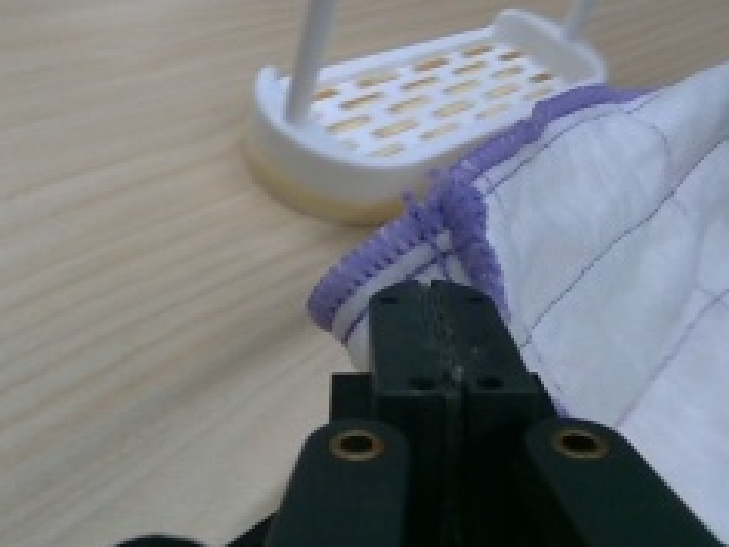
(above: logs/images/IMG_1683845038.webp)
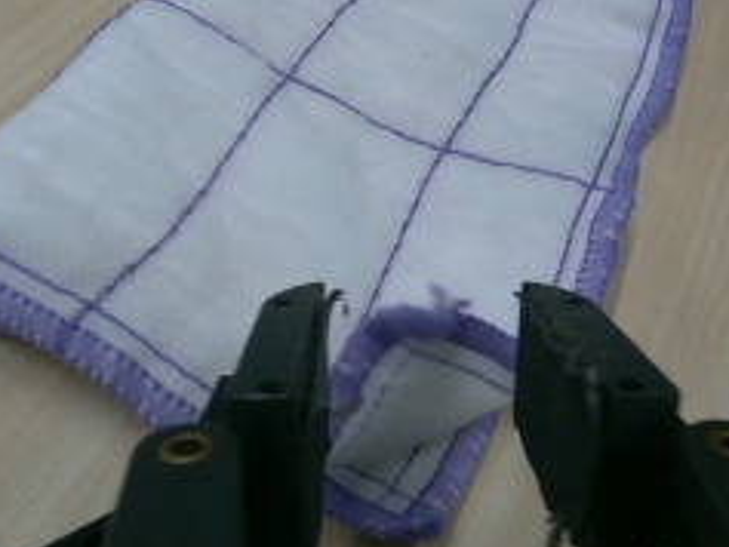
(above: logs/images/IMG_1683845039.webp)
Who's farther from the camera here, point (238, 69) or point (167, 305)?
Point (238, 69)
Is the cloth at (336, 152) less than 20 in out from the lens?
Yes
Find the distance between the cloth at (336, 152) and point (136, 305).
2.5 in
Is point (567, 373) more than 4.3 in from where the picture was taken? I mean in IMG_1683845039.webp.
No
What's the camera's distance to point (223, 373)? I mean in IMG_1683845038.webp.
6.6 in
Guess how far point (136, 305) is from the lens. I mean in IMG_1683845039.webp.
5.4 in
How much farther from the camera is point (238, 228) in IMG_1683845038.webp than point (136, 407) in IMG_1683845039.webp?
3.0 in
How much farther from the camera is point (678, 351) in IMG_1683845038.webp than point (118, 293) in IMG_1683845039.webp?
2.3 in
